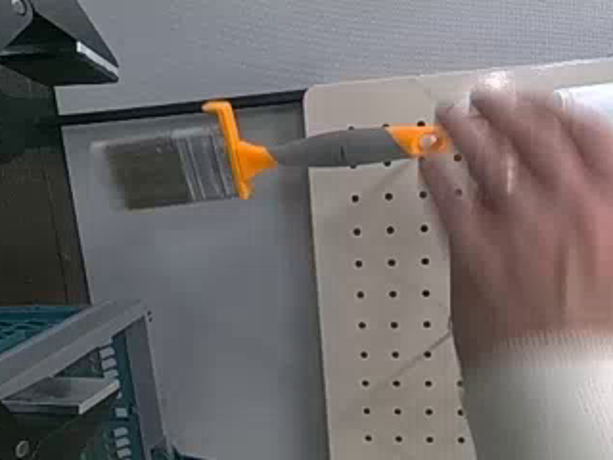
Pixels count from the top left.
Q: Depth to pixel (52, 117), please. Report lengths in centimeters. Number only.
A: 41
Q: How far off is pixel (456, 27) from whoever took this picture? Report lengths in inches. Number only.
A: 14
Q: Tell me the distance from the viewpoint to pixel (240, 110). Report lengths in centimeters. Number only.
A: 39
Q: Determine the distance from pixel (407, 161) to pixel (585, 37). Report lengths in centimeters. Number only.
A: 18
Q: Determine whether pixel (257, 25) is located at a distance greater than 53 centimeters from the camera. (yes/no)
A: No.
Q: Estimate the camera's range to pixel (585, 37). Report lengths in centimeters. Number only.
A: 34
